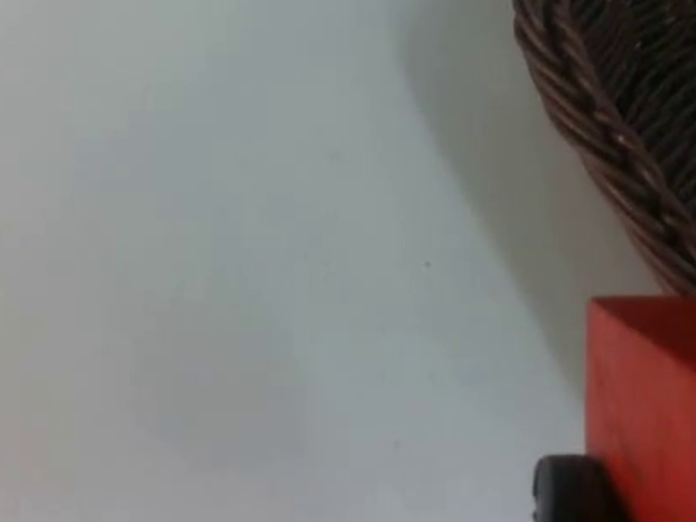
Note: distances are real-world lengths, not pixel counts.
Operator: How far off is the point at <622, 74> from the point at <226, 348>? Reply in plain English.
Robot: The Euclidean distance from the point at <226, 348> to the point at <622, 74> measures 15.1 centimetres.
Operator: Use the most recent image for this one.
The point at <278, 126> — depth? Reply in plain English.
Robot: The point at <278, 126> has a depth from the camera of 33.8 centimetres.
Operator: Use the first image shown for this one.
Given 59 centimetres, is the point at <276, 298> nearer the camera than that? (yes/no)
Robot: yes
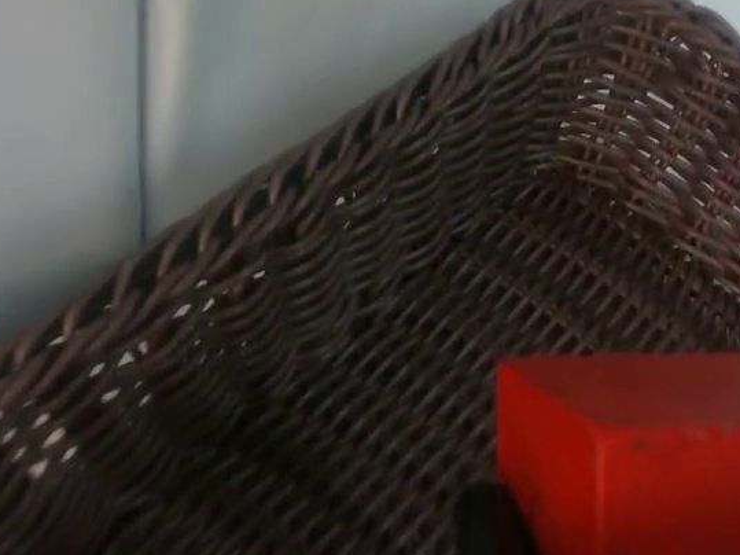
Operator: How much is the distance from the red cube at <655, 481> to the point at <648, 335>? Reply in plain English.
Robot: The real-world distance between the red cube at <655, 481> and the point at <648, 335> is approximately 20.8 centimetres.
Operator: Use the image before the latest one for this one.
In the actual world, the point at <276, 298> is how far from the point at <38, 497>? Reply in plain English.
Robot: Measured point to point, the point at <276, 298> and the point at <38, 497> are 8.6 centimetres apart.
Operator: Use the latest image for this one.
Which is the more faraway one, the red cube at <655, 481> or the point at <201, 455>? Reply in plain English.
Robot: Depth comparison of the red cube at <655, 481> and the point at <201, 455>: the farther is the point at <201, 455>.
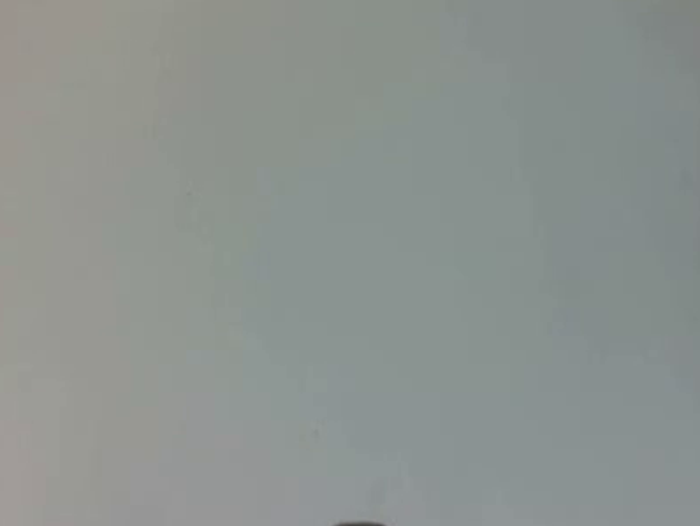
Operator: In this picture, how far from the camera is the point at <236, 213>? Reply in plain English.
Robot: From the viewpoint of this photo, the point at <236, 213> is 57.9 centimetres away.
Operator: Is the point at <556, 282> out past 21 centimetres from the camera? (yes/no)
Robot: yes
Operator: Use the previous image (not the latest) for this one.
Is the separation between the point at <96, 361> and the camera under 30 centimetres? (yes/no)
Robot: yes
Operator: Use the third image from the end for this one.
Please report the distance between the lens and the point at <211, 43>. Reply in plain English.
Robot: The depth at the point at <211, 43> is 34.5 centimetres.
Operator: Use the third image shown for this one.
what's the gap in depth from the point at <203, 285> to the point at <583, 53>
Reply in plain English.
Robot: The point at <583, 53> is farther from the camera than the point at <203, 285> by 8.6 centimetres.
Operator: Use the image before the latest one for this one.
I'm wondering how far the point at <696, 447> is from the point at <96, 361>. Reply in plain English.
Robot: Measured point to point, the point at <96, 361> and the point at <696, 447> are 13.6 centimetres apart.
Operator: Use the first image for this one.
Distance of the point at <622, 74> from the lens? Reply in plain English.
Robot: The camera is separated from the point at <622, 74> by 33.1 centimetres.
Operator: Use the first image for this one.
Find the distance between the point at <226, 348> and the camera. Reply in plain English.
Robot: Looking through the camera, the point at <226, 348> is about 31.8 centimetres away.
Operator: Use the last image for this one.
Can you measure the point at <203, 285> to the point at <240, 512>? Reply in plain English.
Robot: The direct distance between the point at <203, 285> and the point at <240, 512> works out to 13.2 centimetres.
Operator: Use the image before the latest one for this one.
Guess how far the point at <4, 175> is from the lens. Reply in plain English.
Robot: The distance between the lens and the point at <4, 175> is 23.2 centimetres.
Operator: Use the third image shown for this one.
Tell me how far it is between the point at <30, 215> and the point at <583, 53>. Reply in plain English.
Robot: The distance of the point at <30, 215> from the point at <583, 53> is about 32.5 centimetres.
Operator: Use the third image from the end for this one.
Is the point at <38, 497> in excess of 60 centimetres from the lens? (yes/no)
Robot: no
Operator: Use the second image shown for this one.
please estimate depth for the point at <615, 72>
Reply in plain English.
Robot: Measured from the camera, the point at <615, 72> is 28.8 centimetres away.
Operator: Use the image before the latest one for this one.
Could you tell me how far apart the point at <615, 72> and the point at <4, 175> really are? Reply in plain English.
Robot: From the point at <615, 72> to the point at <4, 175> it is 19.5 centimetres.
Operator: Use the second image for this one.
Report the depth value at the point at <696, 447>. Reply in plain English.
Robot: The distance from the camera to the point at <696, 447> is 8.1 centimetres.
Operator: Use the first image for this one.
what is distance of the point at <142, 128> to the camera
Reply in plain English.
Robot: From where the picture was taken, the point at <142, 128> is about 33.5 centimetres away.
